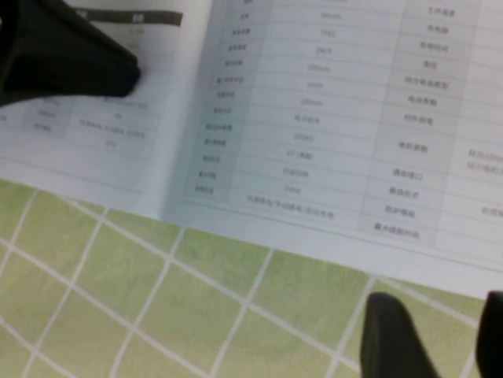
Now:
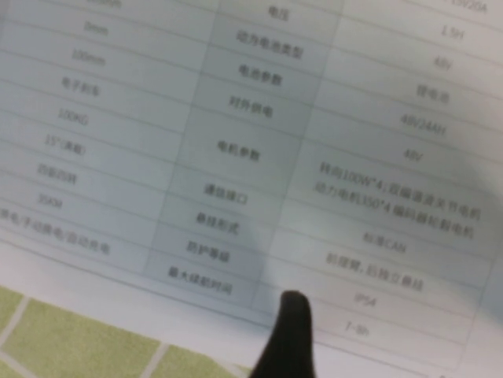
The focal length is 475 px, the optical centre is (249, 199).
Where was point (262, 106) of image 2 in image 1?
[426, 118]
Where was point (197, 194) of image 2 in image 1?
[389, 176]
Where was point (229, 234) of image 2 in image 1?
[413, 199]
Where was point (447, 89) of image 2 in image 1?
out of view
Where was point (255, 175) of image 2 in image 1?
[426, 160]
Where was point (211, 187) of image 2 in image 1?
[397, 170]
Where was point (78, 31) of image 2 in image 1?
[303, 88]
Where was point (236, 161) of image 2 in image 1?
[413, 153]
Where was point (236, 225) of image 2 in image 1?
[417, 193]
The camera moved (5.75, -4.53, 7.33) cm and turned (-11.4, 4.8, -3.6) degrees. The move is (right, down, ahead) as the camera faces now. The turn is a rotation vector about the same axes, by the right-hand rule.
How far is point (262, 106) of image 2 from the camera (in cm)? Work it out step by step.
In image 1: (426, 118)
Lens distortion: small
Corrected for the turn = (426, 118) rotated by (11.4, -4.8, 3.6) degrees = (398, 30)
Disparity in x = 398 - 262 = 136 px
Pixels from centre = 398 - 249 = 149 px
Depth = (focal length * move right - pixels from centre * move ahead) / disparity = (475 * 5.75 - 149 * 7.33) / 136 = (2731.25 - 1092.17) / 136 = 1639.08 / 136 = 12.1 cm
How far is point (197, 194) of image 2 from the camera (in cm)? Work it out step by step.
In image 1: (389, 176)
Lens distortion: small
Corrected for the turn = (389, 176) rotated by (11.4, -4.8, 3.6) degrees = (354, 88)
Disparity in x = 354 - 197 = 157 px
Pixels from centre = 354 - 249 = 105 px
Depth = (focal length * move right - pixels from centre * move ahead) / disparity = (475 * 5.75 - 105 * 7.33) / 157 = (2731.25 - 769.65) / 157 = 1961.6 / 157 = 12.5 cm
